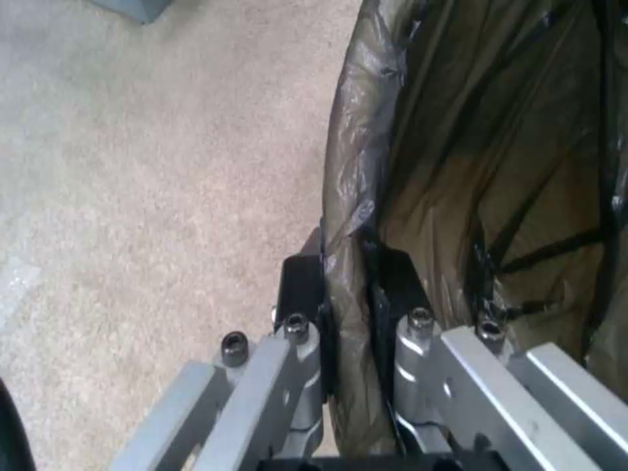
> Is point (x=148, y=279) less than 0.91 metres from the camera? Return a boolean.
true
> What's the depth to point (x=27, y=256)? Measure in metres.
approx. 0.404 metres
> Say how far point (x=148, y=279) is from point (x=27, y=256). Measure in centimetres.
approx. 16.2 centimetres
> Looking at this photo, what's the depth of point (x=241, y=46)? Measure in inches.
approx. 21.1 inches
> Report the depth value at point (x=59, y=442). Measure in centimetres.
approx. 33.0 centimetres
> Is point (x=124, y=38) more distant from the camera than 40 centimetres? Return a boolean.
true
